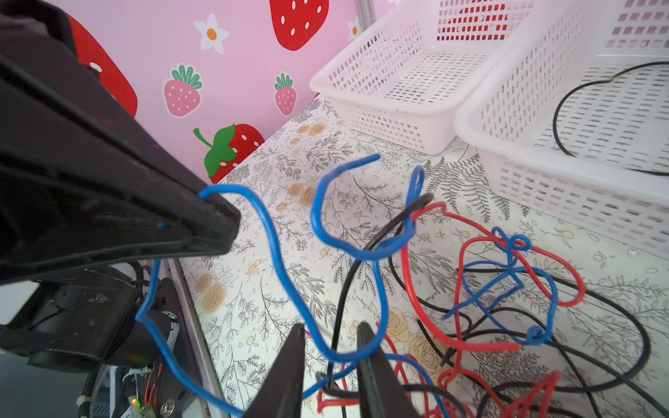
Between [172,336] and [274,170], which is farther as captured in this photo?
[274,170]

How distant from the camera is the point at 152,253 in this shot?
0.264 ft

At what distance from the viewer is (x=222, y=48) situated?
1.614 ft

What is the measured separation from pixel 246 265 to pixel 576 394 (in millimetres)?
360

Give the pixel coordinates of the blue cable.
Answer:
[274,249]

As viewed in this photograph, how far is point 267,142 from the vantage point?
0.56 m

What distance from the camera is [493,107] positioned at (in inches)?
9.70

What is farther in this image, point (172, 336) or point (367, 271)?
point (172, 336)

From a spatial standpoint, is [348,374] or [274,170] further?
[274,170]

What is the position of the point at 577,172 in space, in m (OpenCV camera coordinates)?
(0.166, -0.020, 0.157)

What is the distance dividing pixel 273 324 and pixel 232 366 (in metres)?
0.06

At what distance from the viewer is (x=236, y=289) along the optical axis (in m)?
0.34

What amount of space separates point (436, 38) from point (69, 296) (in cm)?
69.3

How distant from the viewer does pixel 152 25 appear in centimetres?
41.4

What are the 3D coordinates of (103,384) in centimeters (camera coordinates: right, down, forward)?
(-31.1, 23.0, 32.0)

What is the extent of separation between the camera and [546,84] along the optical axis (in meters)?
0.30

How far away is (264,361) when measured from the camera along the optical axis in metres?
0.26

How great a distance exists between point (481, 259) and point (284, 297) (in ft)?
0.76
